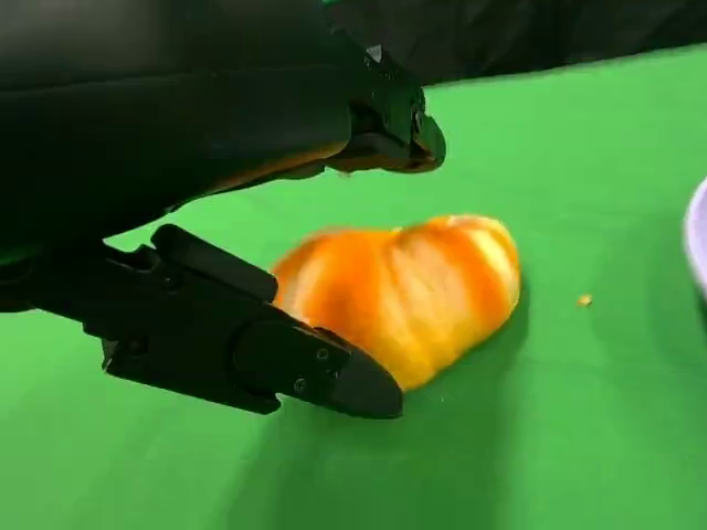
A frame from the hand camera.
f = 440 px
### Which has more distance from the camera: pixel (x=685, y=401) or pixel (x=645, y=129)?
Pixel (x=645, y=129).

### Which has more distance from the camera: pixel (x=536, y=485) or pixel (x=512, y=402)?
Pixel (x=512, y=402).

### How far into the scene is pixel (x=520, y=243), counting from the camera? (in cm)
20.5 centimeters.

